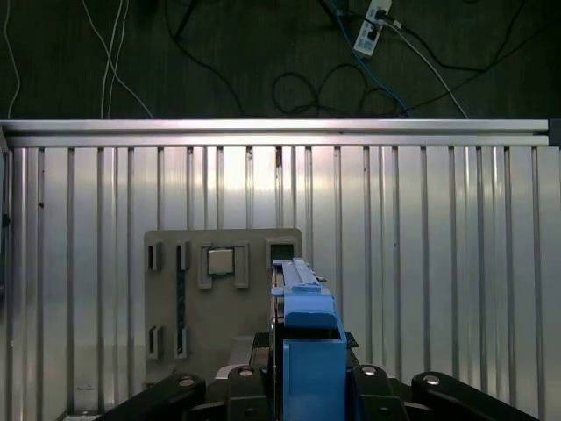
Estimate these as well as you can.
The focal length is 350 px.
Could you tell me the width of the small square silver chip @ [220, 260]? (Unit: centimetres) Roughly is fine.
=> Around 3 cm.
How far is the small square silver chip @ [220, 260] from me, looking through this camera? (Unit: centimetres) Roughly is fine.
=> Around 45 cm.
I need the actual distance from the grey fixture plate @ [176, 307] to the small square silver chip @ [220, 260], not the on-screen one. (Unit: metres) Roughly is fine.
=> Around 0.09 m.
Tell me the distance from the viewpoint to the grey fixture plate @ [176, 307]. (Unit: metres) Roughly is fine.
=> Around 0.45 m.
